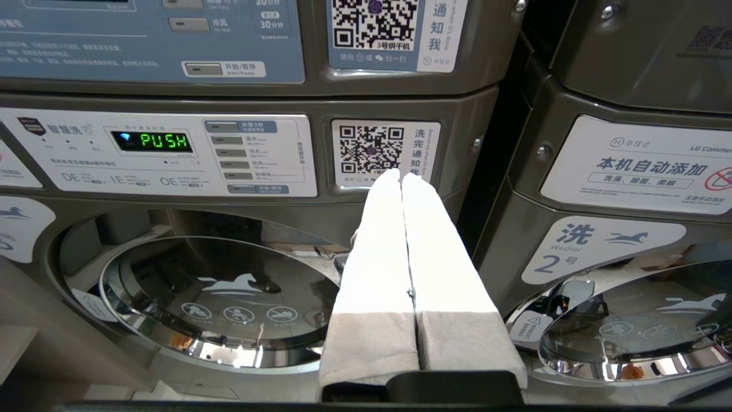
I'd like to know which is nearer the camera: the washer door seen at (x=223, y=297) or the QR label seen at (x=372, y=151).
(1) the washer door (2) the QR label
=> 2
Please report the distance between the lens and the point at (x=706, y=284).
(1) 97.5 cm (2) 54.0 cm
=> 2
What's the distance from my viewpoint to the point at (x=413, y=125)?
(1) 71.3 cm (2) 34.1 cm
=> 2
Which one is farther, camera-wise: the point at (x=280, y=356) or the point at (x=320, y=264)?
(1) the point at (x=280, y=356) (2) the point at (x=320, y=264)
=> 1
Kindly provide the distance between the point at (x=280, y=356) and the QR label seen at (x=372, y=151).
(1) 57.2 cm (2) 26.6 cm
=> 1
